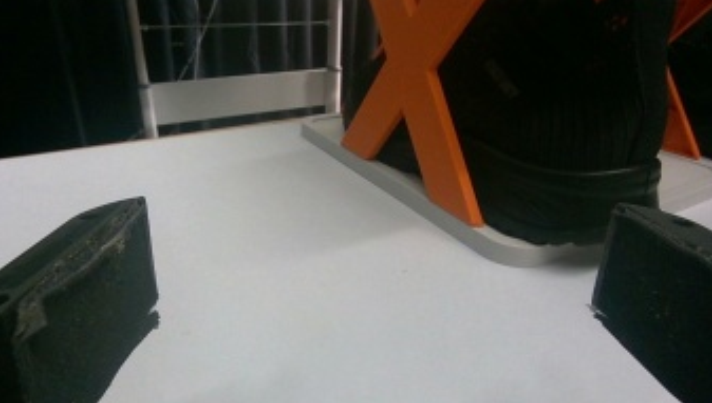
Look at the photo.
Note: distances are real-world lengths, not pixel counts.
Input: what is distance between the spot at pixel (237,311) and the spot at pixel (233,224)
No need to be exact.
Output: 0.08 m.
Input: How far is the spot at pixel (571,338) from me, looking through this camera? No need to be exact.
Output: 0.19 m.
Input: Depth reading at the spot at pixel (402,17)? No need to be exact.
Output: 0.27 m.
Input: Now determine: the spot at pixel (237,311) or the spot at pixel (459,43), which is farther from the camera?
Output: The spot at pixel (459,43).
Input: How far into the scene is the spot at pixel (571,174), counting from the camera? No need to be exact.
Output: 0.23 m.
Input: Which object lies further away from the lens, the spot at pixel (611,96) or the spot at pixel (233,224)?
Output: The spot at pixel (233,224).
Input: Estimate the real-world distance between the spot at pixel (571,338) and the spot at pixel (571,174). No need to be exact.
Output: 0.08 m.
